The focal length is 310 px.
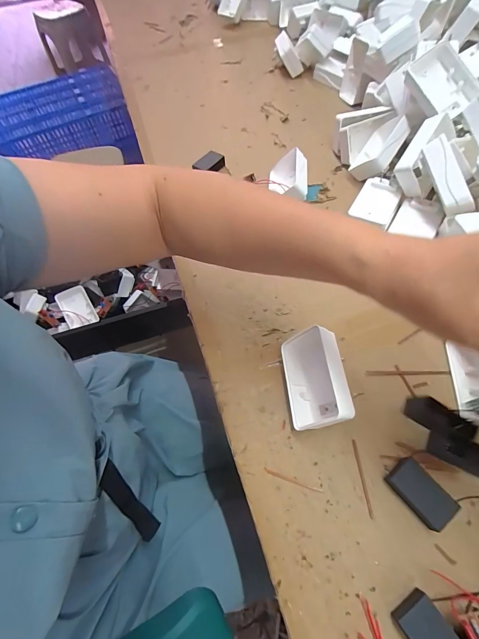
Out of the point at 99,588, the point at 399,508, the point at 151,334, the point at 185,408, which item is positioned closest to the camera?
the point at 399,508

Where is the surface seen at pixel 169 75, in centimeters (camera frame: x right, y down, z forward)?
(-15.1, -52.7, 66.9)

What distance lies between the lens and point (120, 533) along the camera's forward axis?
13.64 inches

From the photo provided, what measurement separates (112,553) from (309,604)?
0.22 meters

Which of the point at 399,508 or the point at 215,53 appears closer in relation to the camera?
the point at 399,508

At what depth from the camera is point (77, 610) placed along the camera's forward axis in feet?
1.04

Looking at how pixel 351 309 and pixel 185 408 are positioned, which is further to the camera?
pixel 185 408

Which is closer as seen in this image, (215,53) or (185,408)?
(185,408)

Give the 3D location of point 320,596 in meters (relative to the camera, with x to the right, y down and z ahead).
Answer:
(0.063, 0.213, 0.238)

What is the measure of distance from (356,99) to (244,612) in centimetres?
124.0

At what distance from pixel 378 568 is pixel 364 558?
0.037 feet

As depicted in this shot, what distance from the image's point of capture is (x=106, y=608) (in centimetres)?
34.3

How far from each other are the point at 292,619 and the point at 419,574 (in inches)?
4.12

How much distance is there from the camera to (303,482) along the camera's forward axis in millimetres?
277

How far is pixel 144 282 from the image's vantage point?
68.9 centimetres

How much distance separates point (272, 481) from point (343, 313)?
19.4cm

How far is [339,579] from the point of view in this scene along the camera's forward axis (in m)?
0.24

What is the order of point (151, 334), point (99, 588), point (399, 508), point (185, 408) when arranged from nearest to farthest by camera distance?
point (399, 508), point (99, 588), point (185, 408), point (151, 334)

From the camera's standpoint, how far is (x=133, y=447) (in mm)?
393

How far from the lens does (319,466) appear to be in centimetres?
28.3

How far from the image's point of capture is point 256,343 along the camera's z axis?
0.35m

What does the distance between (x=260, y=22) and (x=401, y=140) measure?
2.263 ft

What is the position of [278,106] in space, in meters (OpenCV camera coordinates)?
(0.075, -0.416, 0.604)
